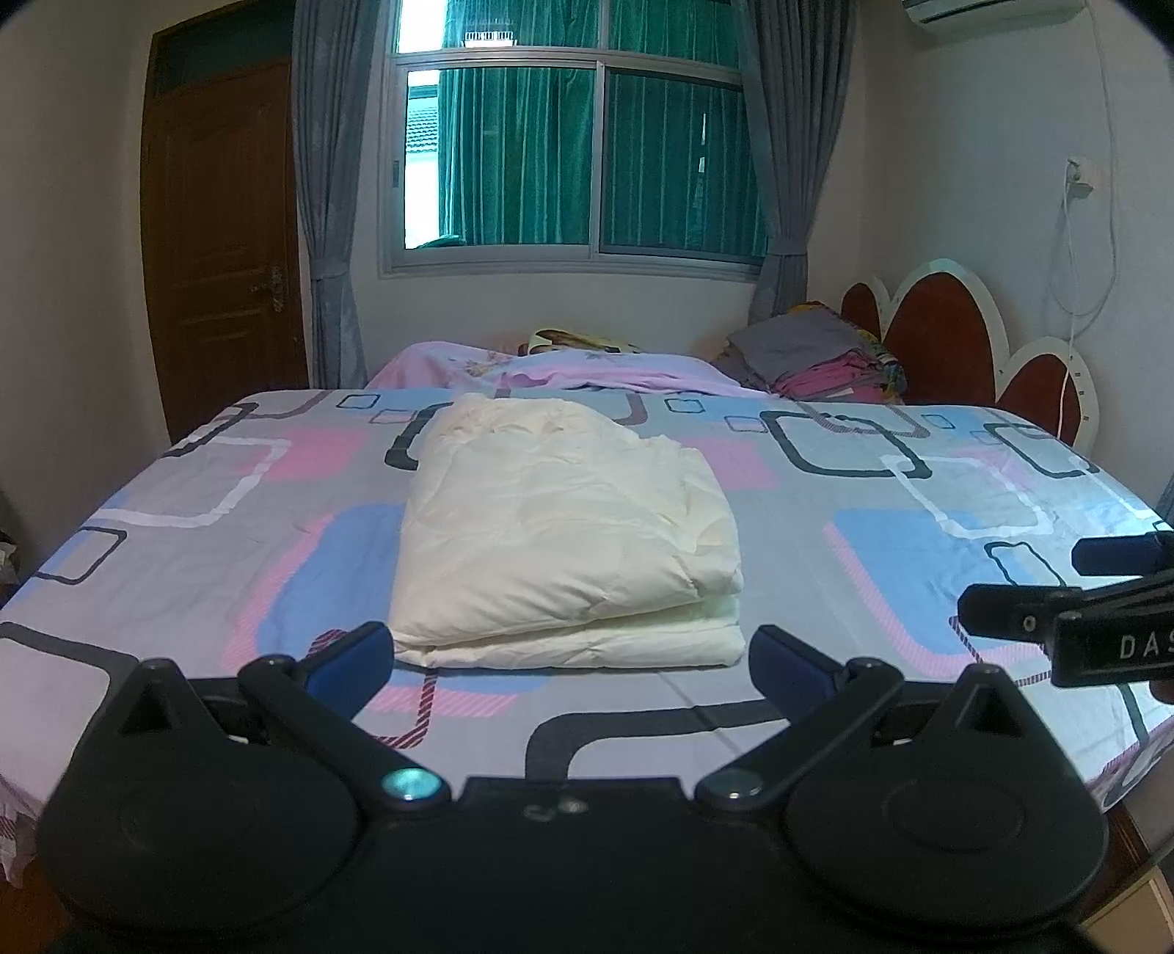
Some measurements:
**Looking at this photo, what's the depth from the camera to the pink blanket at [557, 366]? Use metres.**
approx. 1.109 metres

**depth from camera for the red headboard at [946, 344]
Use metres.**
approx. 1.486 metres

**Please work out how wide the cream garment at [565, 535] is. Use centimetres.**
approx. 28.8 centimetres

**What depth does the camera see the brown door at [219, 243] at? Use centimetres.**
approx. 171.8 centimetres

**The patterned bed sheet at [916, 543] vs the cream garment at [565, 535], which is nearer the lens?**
the cream garment

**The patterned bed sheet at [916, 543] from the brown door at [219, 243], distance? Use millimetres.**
approx. 2455 millimetres

